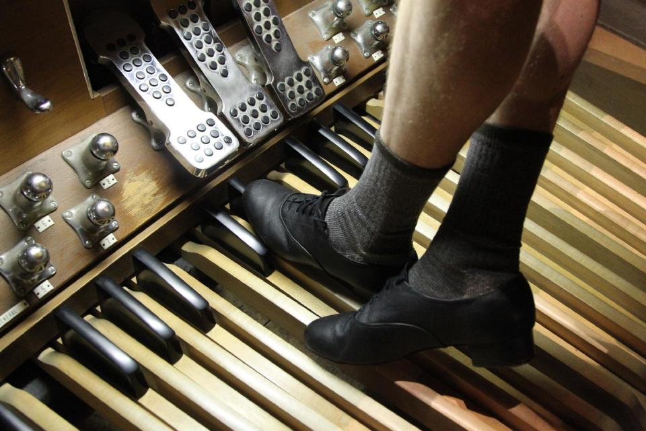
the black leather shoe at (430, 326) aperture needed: 95 mm
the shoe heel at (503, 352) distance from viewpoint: 1195 mm
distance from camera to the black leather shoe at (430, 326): 1214 mm
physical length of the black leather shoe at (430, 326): 267 mm
